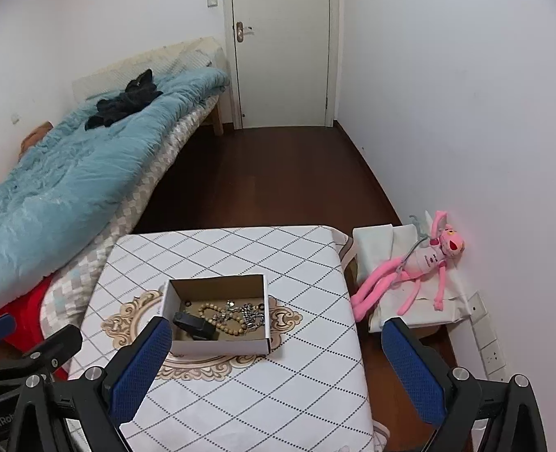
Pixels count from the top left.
(1) From the viewpoint of this shot, is the point at (286,207) under 340 centimeters away?
Solution: Yes.
(2) From the viewpoint of this shot, is the pink toy at pixel (413,272) under 100 centimeters away?
Solution: Yes.
(3) From the viewpoint of this shot, is the point at (259,141) under 87 centimeters away?
Solution: No.
(4) From the viewpoint of this shot, is the point at (217,195) under 90 centimeters away?
Solution: No.
(5) From the viewpoint of this shot, is the point at (245,242) under 25 centimeters away?
Solution: No.
(6) From the viewpoint of this shot, is the point at (306,372) under 81 centimeters away?
Solution: Yes.
(7) For this image, is the point at (204,406) less than 70 centimeters away from the camera?
Solution: Yes.
(8) How far off is the point at (378,263) from whoever took this picture?
Solution: The point at (378,263) sits about 81.7 centimeters away.
